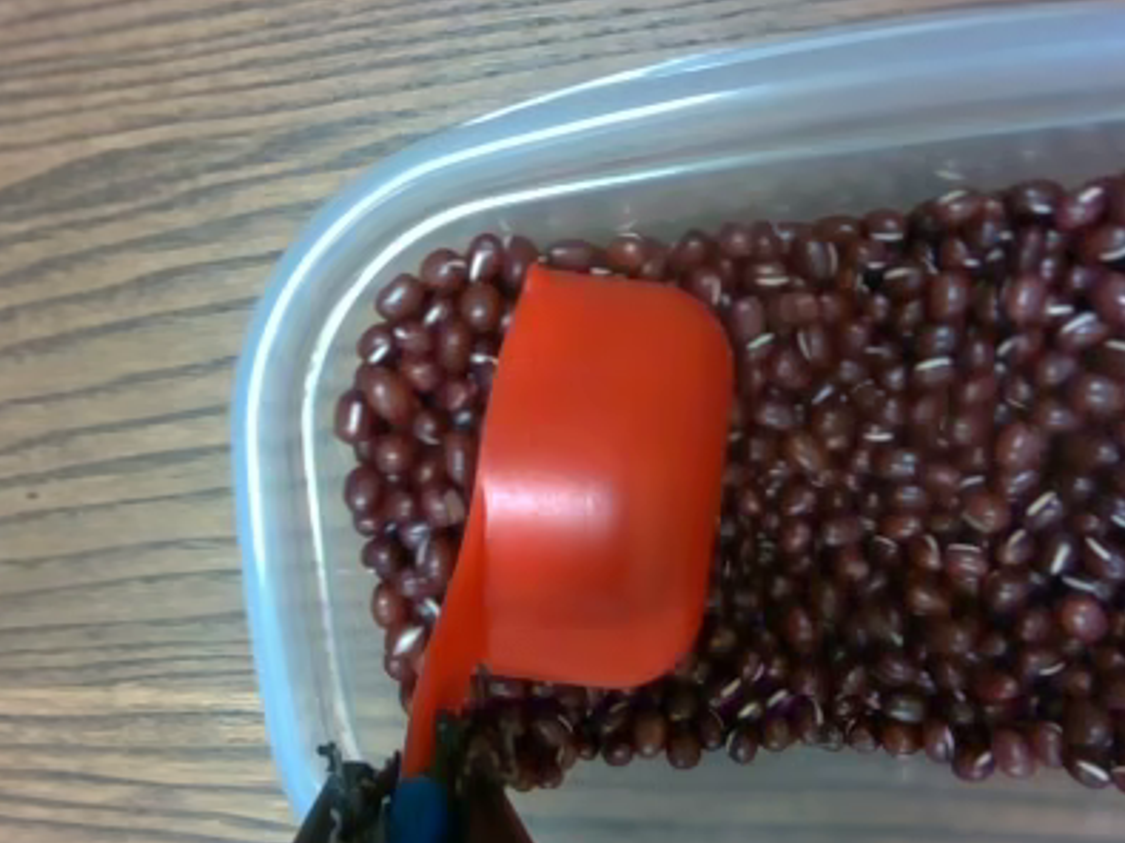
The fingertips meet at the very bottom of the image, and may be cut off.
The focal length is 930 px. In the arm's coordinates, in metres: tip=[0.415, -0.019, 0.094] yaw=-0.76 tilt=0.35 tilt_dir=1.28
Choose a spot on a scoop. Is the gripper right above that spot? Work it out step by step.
Scoop: pixel (565, 451)
Going straight down, the gripper lands at: (519, 590)
Gap right in the image ≈ 0.012 m
Gap up in the image ≈ 0.036 m
Image right, in the arm's axes = (cos(yaw), sin(yaw)) = (cos(-0.76), sin(-0.76)) = (0.725, -0.689)
Image up, in the arm's axes = (-sin(yaw), cos(yaw)) = (0.689, 0.725)
Move = gap right * image right + gap up * image up = 0.012 * (0.725, -0.689) + 0.036 * (0.689, 0.725) = (0.034, 0.018) m
Goal = tip + move = (0.415, -0.019) + (0.034, 0.018) = (0.449, -0.001) m
Distance to move = sqrt(0.034^2 + 0.018^2) = 0.038 m
Lined up (within 0.02 m)? 0.038 >= 0.02, so no
